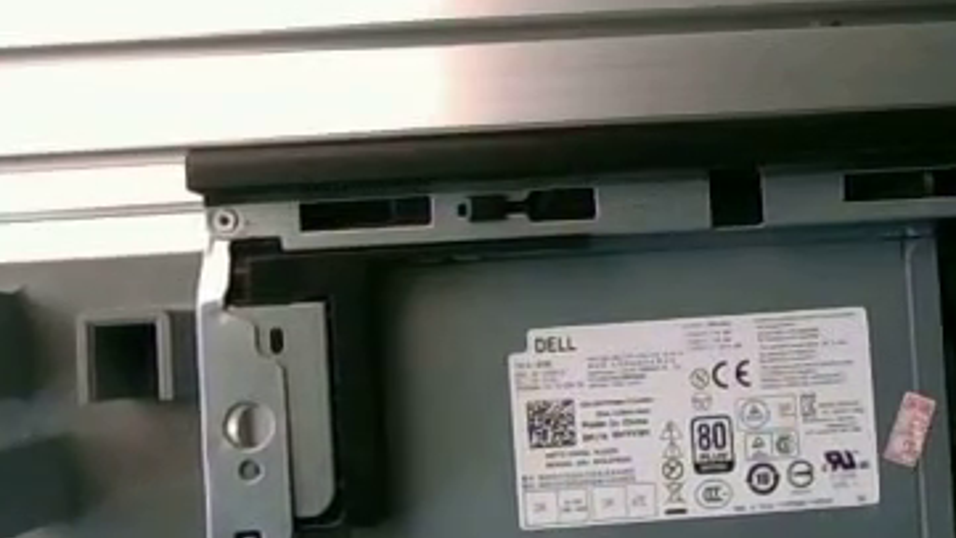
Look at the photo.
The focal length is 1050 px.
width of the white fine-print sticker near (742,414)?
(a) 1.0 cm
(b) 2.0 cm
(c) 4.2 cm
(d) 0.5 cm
(c)
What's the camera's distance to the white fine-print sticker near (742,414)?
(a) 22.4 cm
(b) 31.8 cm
(a)
